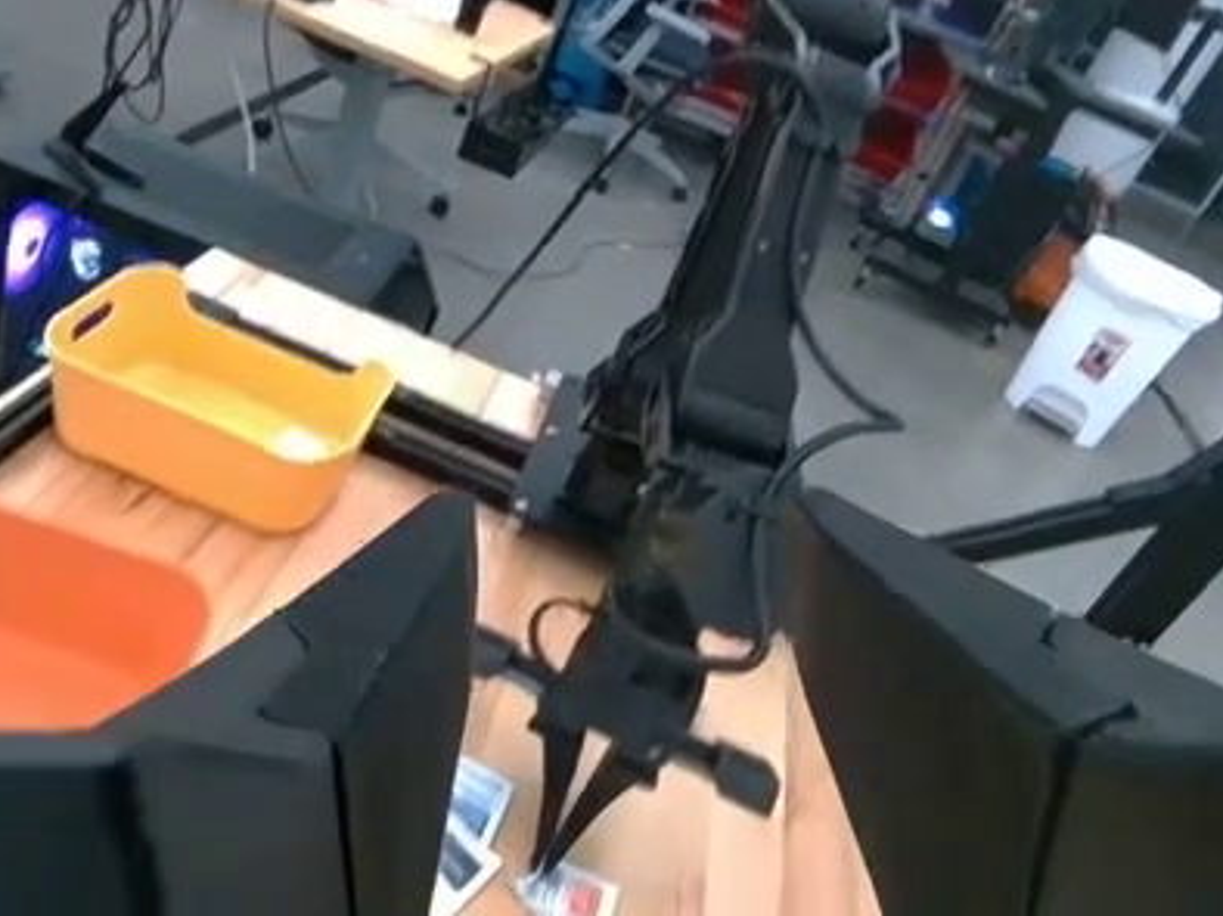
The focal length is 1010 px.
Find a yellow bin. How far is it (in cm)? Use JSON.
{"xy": [175, 414], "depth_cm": 59.7}
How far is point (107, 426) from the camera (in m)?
0.617
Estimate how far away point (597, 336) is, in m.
2.926
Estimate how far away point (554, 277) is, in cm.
313.3
